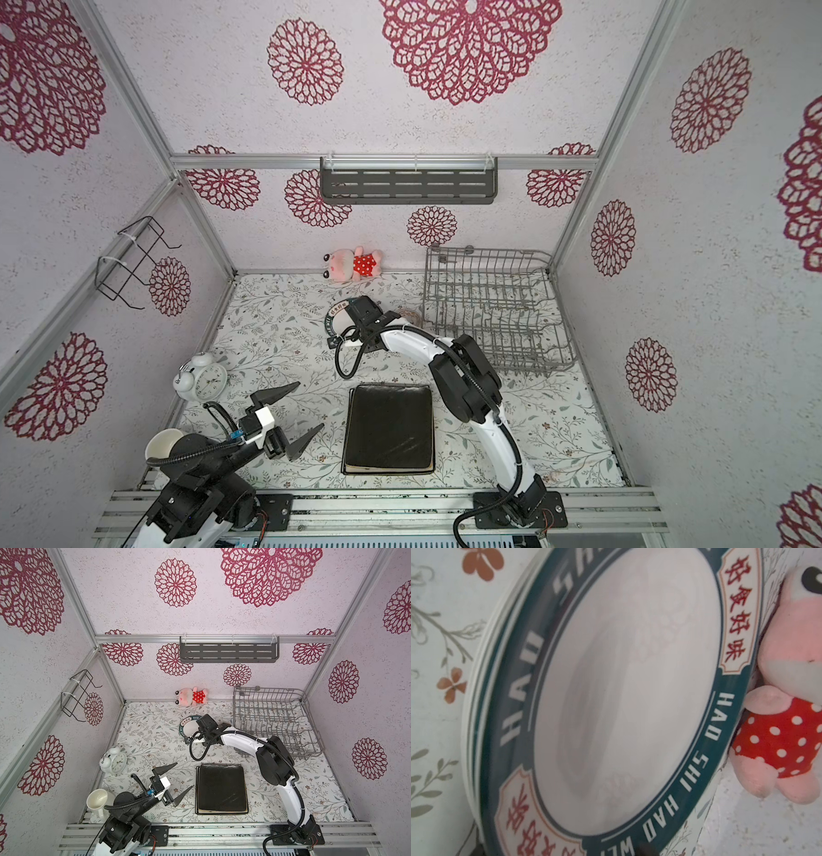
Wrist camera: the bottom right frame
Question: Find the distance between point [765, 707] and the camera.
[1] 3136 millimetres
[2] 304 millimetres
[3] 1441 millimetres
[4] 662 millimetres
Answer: 2

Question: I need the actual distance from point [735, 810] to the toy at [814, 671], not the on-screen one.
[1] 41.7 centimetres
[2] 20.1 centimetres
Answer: 2

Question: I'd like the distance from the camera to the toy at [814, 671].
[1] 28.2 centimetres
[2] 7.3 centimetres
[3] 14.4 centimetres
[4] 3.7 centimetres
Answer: 1

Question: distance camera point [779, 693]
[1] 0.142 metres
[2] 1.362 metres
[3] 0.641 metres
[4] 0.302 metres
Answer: 4

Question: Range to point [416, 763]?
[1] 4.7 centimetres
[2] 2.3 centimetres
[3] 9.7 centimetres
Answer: 3

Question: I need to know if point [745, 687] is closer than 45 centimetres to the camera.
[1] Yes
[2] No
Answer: 1

